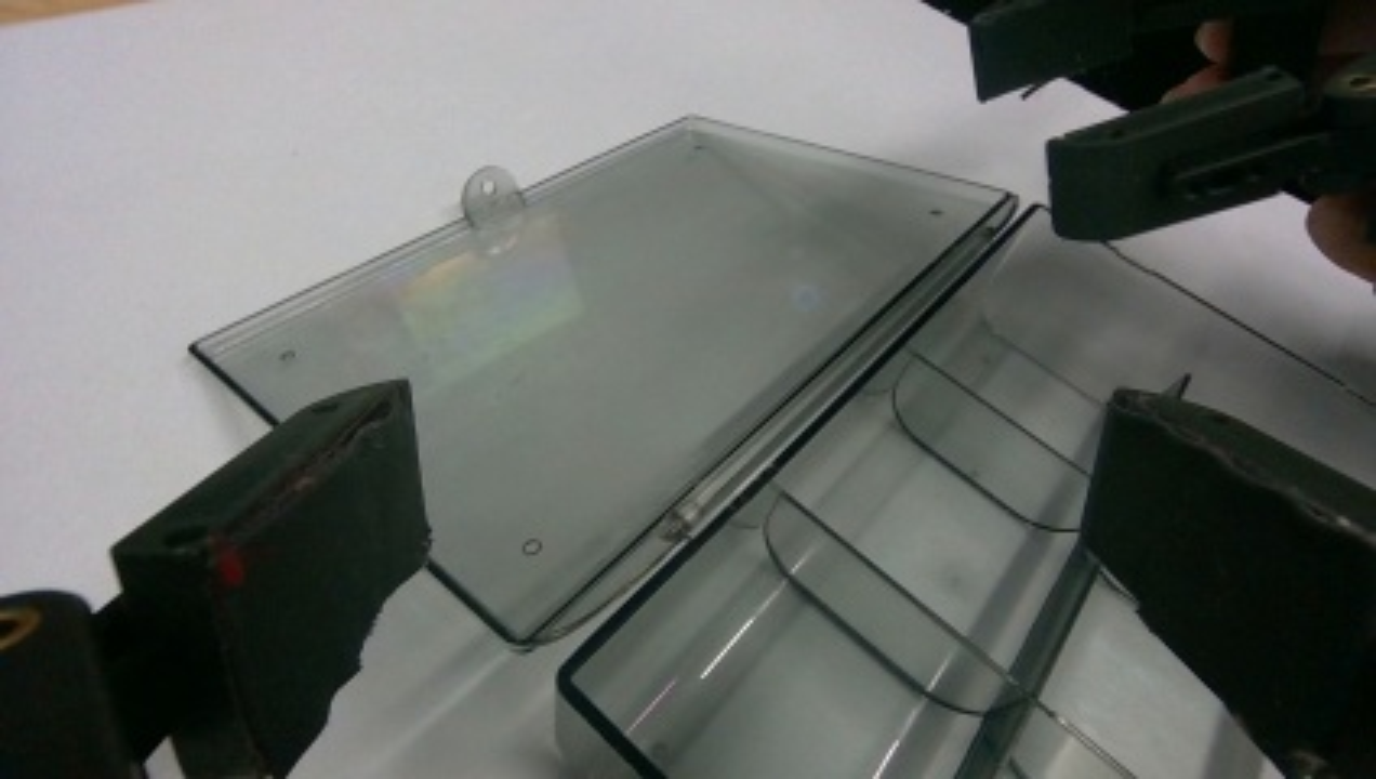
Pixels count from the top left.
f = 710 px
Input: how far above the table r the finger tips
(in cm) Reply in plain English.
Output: I'd estimate 5.7 cm.
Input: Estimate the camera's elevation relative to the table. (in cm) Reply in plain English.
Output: It's 14.5 cm up.
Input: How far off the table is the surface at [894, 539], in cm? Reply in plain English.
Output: It's 0.0 cm up.
